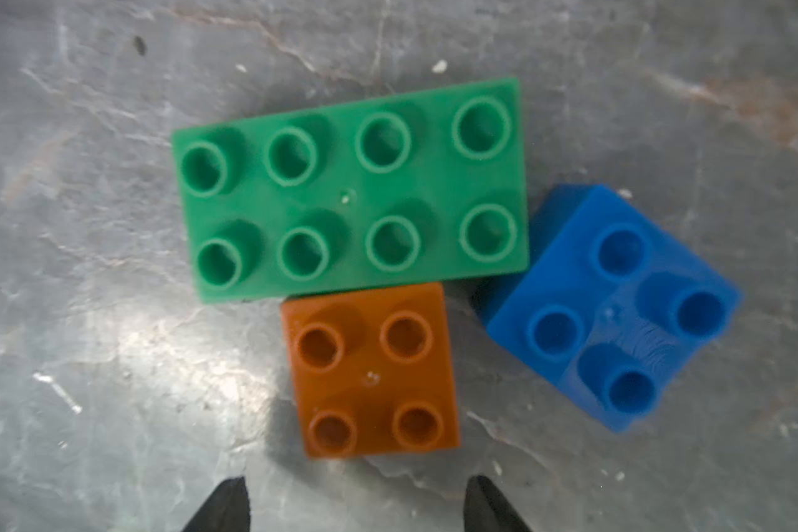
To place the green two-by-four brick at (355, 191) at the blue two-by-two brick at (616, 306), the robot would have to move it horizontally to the right in the image.
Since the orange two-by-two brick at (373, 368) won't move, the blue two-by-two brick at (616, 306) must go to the left in the image to meet it.
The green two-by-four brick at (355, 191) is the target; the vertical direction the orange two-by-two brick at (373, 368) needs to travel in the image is up.
